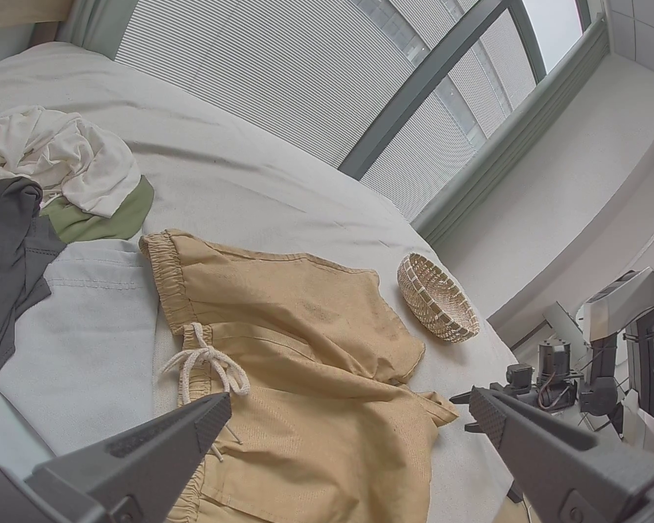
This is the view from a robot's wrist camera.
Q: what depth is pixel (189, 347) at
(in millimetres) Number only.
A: 214
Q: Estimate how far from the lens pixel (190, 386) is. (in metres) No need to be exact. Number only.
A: 0.20
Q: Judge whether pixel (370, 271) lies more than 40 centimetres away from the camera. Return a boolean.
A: true
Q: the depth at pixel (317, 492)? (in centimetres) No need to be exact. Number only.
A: 18
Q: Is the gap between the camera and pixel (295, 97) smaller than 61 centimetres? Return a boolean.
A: false
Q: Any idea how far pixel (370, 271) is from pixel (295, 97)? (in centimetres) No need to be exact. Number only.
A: 108
